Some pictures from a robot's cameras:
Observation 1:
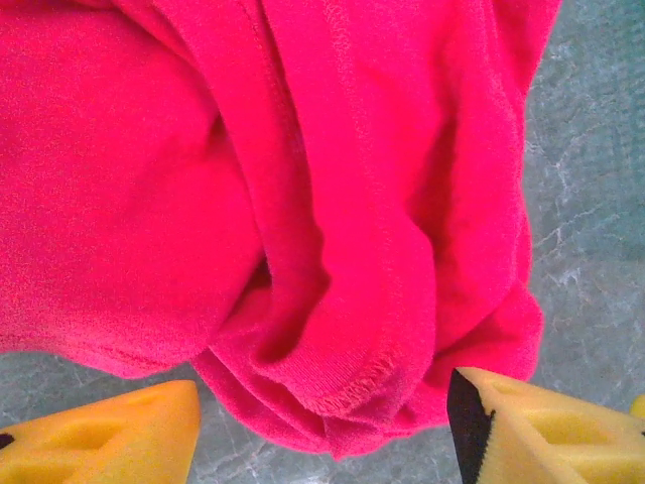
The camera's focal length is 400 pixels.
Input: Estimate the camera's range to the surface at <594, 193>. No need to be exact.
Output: 28 cm.
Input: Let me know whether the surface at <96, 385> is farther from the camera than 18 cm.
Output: No.
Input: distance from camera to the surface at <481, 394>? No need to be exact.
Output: 8 cm.
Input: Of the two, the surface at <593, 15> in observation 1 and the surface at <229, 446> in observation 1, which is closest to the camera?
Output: The surface at <229, 446> in observation 1.
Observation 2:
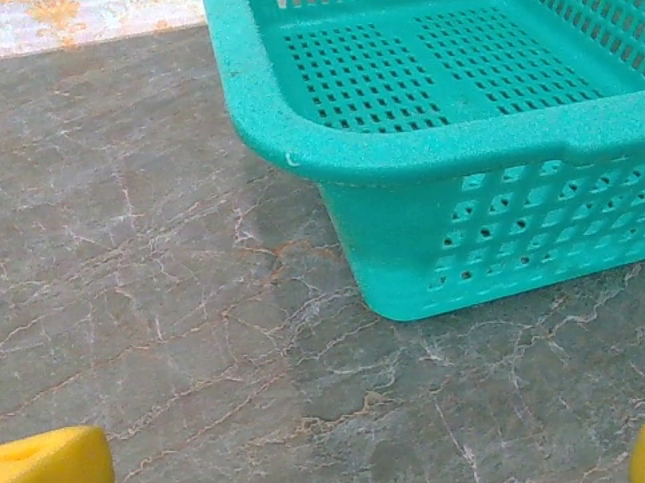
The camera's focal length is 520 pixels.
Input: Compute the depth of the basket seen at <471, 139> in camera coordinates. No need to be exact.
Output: 10 cm.
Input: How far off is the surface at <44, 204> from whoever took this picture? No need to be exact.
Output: 27 cm.
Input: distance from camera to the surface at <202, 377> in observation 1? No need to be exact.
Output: 14 cm.
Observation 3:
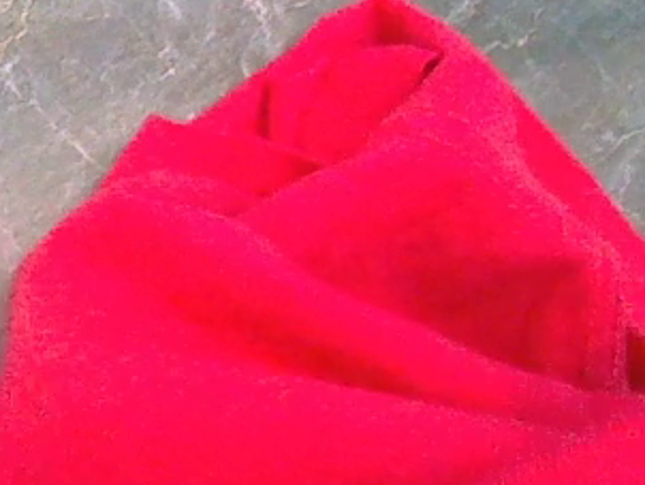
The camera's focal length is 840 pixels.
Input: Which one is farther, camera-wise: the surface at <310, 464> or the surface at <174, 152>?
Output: The surface at <174, 152>.
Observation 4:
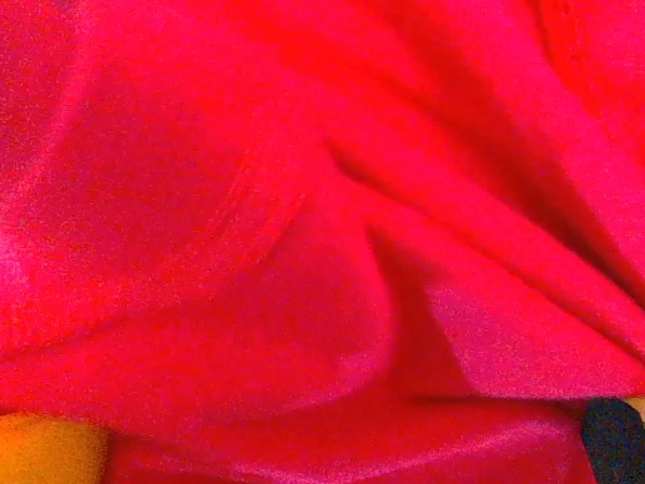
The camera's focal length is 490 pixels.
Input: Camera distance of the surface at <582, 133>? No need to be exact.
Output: 8 cm.
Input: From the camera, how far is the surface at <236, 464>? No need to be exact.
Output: 9 cm.
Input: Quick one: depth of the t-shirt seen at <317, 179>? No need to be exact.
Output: 9 cm.
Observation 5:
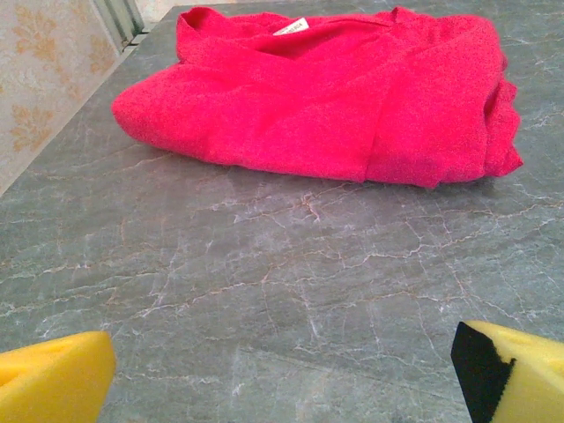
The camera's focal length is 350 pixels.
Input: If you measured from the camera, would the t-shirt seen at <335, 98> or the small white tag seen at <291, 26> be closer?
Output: The t-shirt.
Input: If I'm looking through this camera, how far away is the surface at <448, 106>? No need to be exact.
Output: 17 cm.
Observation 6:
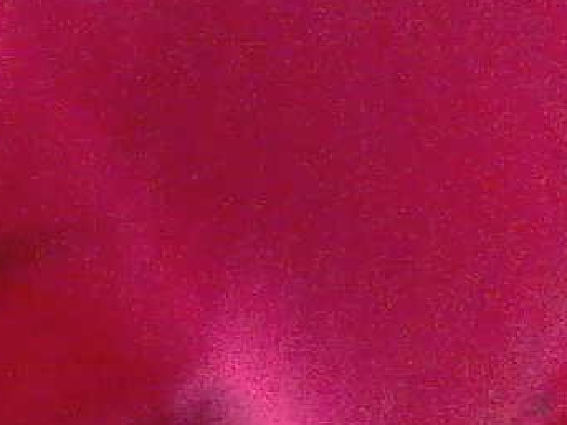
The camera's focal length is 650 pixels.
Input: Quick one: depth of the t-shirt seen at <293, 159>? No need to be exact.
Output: 7 cm.
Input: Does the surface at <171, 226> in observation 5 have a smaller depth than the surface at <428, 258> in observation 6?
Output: No.
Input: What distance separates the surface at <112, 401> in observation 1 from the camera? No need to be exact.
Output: 8 cm.
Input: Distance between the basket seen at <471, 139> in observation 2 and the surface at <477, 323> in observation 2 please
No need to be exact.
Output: 11 cm.
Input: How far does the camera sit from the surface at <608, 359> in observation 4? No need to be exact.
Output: 8 cm.
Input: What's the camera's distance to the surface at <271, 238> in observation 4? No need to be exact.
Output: 8 cm.
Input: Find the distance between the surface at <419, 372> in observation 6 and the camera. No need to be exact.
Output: 8 cm.
